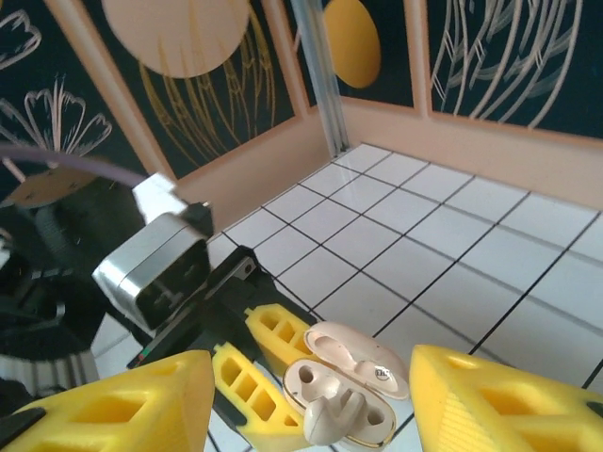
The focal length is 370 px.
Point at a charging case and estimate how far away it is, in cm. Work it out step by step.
Position in the image: (354, 364)
Edges: (294, 362), (392, 409)
Size in the image = sqrt((392 - 294)**2 + (409 - 362)**2) = 109 px
Physical size ~ 4.8 cm
Distance = focal length * physical size / size in the image = 370 * 4.8 / 109 = 16.3 cm
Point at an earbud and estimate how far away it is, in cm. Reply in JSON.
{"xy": [325, 427], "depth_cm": 14.7}
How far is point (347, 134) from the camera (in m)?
0.930
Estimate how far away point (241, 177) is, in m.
0.834
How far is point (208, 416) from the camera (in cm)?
9.1
